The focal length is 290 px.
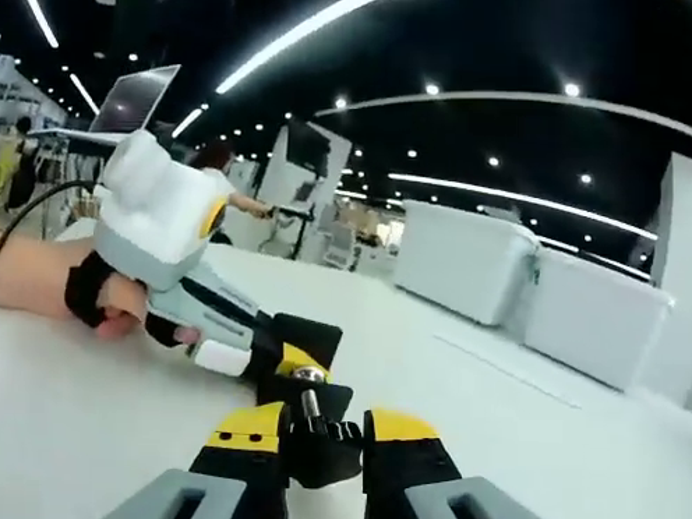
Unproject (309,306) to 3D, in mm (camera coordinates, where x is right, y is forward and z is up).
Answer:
(-54, 427, -69)

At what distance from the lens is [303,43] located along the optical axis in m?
2.680

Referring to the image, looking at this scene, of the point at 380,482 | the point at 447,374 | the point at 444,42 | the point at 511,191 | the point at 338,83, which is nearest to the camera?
the point at 380,482

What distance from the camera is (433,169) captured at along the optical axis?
466.1cm

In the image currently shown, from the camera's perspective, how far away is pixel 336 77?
10.656ft

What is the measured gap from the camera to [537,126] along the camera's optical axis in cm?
281.2

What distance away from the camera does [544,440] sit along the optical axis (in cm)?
19.8

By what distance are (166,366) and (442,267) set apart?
77.6 cm

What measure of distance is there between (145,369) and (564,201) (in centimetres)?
524.4

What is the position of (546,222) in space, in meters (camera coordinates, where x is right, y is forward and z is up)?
(3.401, 4.125, 0.638)

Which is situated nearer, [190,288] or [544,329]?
[190,288]

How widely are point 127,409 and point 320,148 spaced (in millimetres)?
2148

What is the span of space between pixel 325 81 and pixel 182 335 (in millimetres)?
4060

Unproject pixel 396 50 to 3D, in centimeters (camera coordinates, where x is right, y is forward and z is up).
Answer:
(56.9, 250.7, 220.2)

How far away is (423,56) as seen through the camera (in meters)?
2.480

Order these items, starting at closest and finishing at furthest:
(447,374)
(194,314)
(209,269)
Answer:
(194,314)
(209,269)
(447,374)

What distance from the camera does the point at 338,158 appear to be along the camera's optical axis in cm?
405.0

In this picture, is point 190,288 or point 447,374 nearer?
point 190,288

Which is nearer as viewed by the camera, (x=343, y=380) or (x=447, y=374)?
(x=343, y=380)

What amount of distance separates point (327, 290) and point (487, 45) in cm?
284.0

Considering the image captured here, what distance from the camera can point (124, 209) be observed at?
115 millimetres

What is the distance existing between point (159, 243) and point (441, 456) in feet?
0.488

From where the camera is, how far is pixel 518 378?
0.368m
